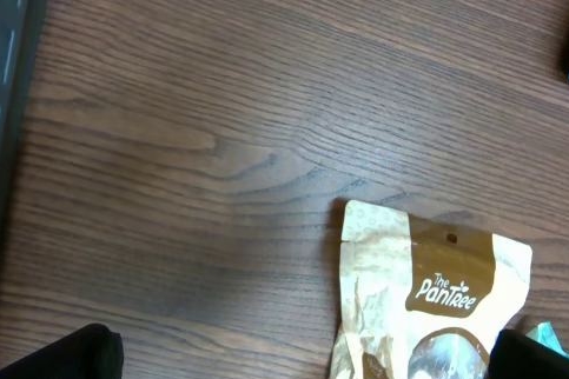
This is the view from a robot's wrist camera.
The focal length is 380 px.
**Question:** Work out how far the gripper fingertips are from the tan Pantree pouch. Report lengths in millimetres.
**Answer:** Around 163 millimeters.

